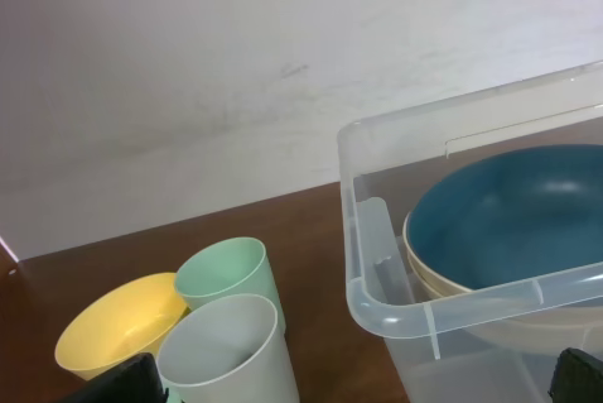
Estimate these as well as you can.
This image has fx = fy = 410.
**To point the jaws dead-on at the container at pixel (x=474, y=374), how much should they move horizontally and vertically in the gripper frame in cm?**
Right 5.5 cm, down 7.9 cm

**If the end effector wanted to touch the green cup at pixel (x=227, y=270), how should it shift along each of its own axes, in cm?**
Left 11.9 cm, down 12.1 cm, forward 23.8 cm

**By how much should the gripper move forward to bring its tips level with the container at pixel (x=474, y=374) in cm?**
7.6 cm

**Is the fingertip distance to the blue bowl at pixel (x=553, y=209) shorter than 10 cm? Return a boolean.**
False

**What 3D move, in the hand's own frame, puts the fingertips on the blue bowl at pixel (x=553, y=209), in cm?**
Right 17.0 cm, down 7.3 cm, forward 26.5 cm

